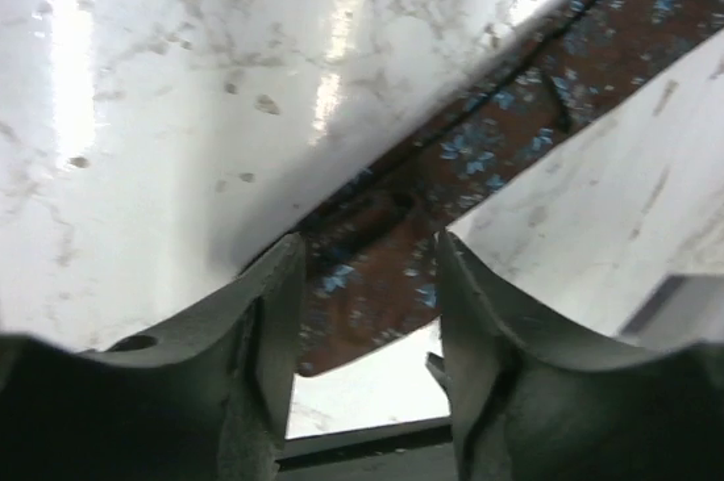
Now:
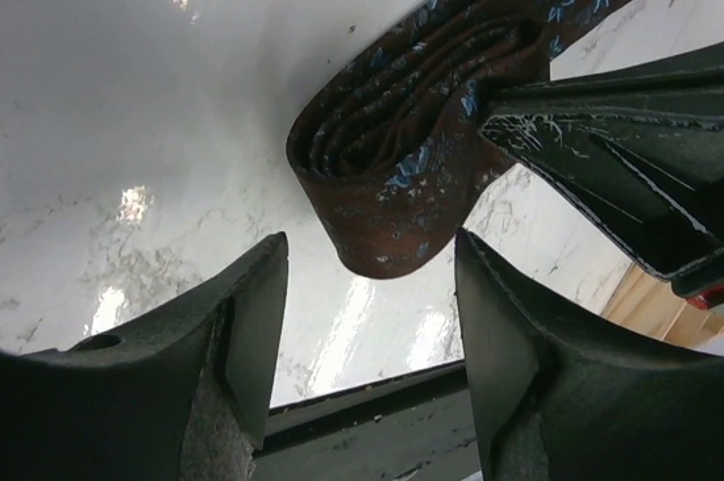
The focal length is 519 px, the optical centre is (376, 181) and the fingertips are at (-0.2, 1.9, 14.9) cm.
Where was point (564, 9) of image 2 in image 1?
[484, 162]
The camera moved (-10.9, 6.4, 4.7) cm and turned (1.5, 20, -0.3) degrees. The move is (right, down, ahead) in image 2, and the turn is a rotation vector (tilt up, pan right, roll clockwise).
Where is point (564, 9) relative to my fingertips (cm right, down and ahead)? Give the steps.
Match in image 1: (484, 162)
Lens distortion: small
Corrected for the turn = (484, 162) rotated by (-1.5, -20, 0.3) degrees = (301, 176)
Shift in x = 301 - 564 = -263 px
Pixels from centre = 301 - 376 = -75 px
Depth = (focal length * move right - pixels from centre * move ahead) / shift = (519 * (-10.9) - (-75) * 4.7) / (-263) = (-5657.1 - (-352.5)) / (-263) = -5304.6 / (-263) = 20.2 cm
Right of the camera = (x - centre x) * depth / focal length = (564 - 376) * 20.2 / 519 = 7.3 cm
Down from the camera = (y - centre y) * depth / focal length = (9 - 181) * 20.2 / 519 = -6.7 cm
Offset = (right, down, depth) - fingertips = (7.3, -6.7, 20.2) - (-0.2, 1.9, 14.9) = (7.5, -8.6, 5.3) cm
Between the fingers? no
